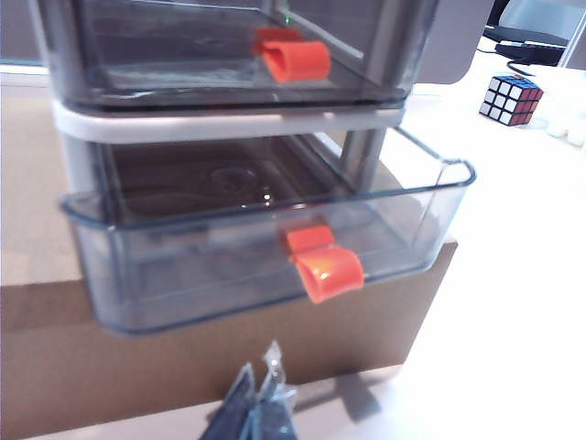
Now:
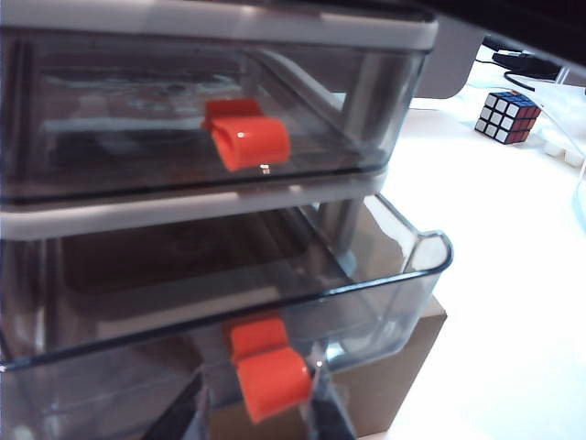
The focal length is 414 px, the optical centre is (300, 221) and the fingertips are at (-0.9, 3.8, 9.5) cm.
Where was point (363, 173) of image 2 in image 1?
[385, 106]
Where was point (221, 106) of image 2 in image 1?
[266, 30]
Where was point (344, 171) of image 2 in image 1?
[369, 103]
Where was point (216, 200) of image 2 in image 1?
[264, 121]
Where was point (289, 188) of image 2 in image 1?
[324, 114]
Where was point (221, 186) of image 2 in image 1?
[268, 108]
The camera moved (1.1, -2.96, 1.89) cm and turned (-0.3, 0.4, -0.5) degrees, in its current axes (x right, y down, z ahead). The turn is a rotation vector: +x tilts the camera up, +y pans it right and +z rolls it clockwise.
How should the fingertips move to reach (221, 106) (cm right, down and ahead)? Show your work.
Same point in image 1: (266, 30)
Lens distortion: small
Without the rotation = (266, 30) rotated by (0.3, -0.4, 0.5) degrees = (265, 27)
Shift in y = 27 - 106 = -79 px
Pixels from centre = 27 - 221 = -194 px
Depth = (focal length × move down - pixels from centre × move ahead) / shift = (414 × (-2.96) - (-194) × 1.89) / (-79) = (-1225.44 - (-366.66)) / (-79) = -858.78 / (-79) = 10.9 cm
Right of the camera = (x - centre x) × depth / focal length = (221 - 300) × 10.9 / 414 = -2.1 cm
Down from the camera = (y - centre y) × depth / focal length = (106 - 221) × 10.9 / 414 = -3.0 cm
From the fingertips = (right, down, depth) - fingertips = (-2.1, -3.0, 10.9) - (-0.9, 3.8, 9.5) = (-1.2, -6.8, 1.4) cm
Between the fingers? no
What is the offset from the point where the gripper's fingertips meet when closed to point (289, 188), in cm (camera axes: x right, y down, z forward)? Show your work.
Same point in image 1: (324, 114)
Lens distortion: small
Without the rotation = (324, 114) rotated by (0.3, -0.4, 0.5) degrees = (322, 112)
Shift in y = 112 - 188 = -76 px
Pixels from centre = 112 - 221 = -109 px
Depth = (focal length × move down - pixels from centre × move ahead) / shift = (414 × (-2.96) - (-109) × 1.89) / (-76) = (-1225.44 - (-206.01)) / (-76) = -1019.43 / (-76) = 13.4 cm
Right of the camera = (x - centre x) × depth / focal length = (289 - 300) × 13.4 / 414 = -0.4 cm
Down from the camera = (y - centre y) × depth / focal length = (188 - 221) × 13.4 / 414 = -1.1 cm
From the fingertips = (right, down, depth) - fingertips = (-0.4, -1.1, 13.4) - (-0.9, 3.8, 9.5) = (0.5, -4.9, 3.9) cm
Between the fingers? no
